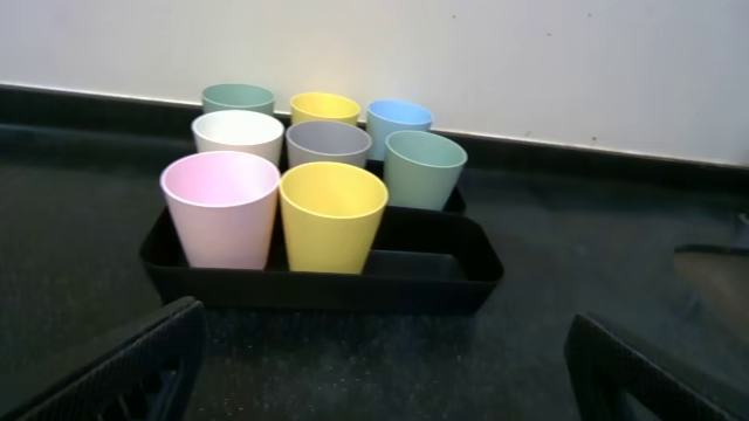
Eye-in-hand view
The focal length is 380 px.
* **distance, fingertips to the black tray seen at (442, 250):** 258mm
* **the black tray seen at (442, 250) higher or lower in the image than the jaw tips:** higher
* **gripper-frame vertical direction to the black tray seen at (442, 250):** down
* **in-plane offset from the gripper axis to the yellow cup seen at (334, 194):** left: 38mm and down: 46mm
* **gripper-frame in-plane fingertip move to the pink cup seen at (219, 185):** left: 121mm and down: 34mm
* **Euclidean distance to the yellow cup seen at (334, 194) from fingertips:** 207mm
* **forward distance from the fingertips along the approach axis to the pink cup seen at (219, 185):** 183mm
